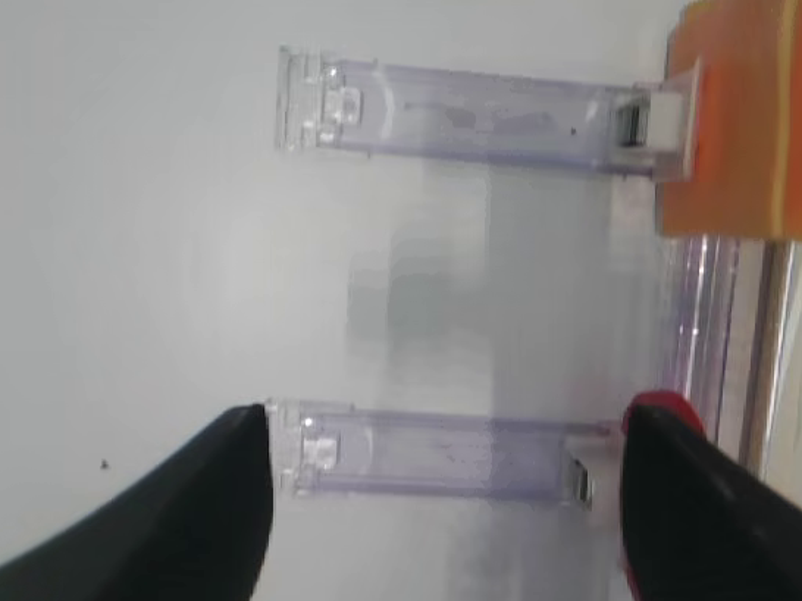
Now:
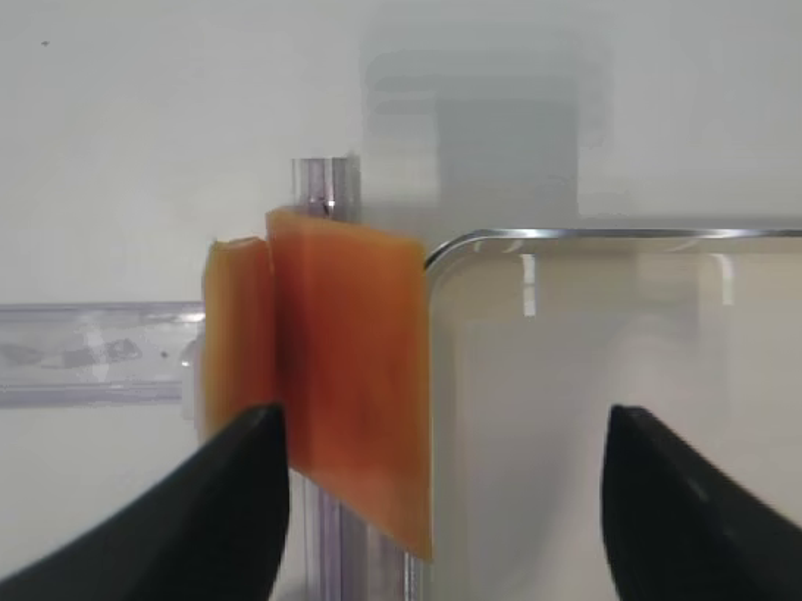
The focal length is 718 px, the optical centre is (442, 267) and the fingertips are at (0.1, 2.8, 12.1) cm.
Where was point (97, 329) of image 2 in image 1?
[524, 100]
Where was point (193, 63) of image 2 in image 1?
out of view
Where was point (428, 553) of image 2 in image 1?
out of view
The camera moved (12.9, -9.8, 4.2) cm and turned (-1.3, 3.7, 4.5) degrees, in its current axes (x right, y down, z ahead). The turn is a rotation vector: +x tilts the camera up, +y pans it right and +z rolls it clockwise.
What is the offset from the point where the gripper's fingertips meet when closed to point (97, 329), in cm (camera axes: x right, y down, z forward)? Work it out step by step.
In image 1: (524, 100)
Lens distortion: small
Corrected for the turn = (524, 100) rotated by (1.3, -3.7, -4.5) degrees = (464, 79)
Shift in x = 464 - 97 = 367 px
Pixels from centre = 464 - 442 = 22 px
Depth = (focal length × move right - pixels from centre × move ahead) / shift = (718 × 12.9 - 22 × 4.2) / 367 = (9262.2 - 92.4) / 367 = 9169.8 / 367 = 25.0 cm
Right of the camera = (x - centre x) × depth / focal length = (97 - 442) × 25.0 / 718 = -12.0 cm
Down from the camera = (y - centre y) × depth / focal length = (329 - 267) × 25.0 / 718 = 2.2 cm
Offset = (right, down, depth) - fingertips = (-12.0, 2.2, 25.0) - (0.1, 2.8, 12.1) = (-12.1, -0.6, 12.9) cm
Between the fingers? no
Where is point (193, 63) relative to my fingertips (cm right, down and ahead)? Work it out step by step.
In image 1: out of view, so can't triangulate
Depth by eye ≈ 24.6 cm
Right of the camera = (x - centre x) × depth / focal length = (193 - 442) × 24.6 / 718 = -8.5 cm
Down from the camera = (y - centre y) × depth / focal length = (63 - 267) × 24.6 / 718 = -7.0 cm
Offset = (right, down, depth) - fingertips = (-8.5, -7.0, 24.6) - (0.1, 2.8, 12.1) = (-8.6, -9.8, 12.5) cm
Between the fingers? no
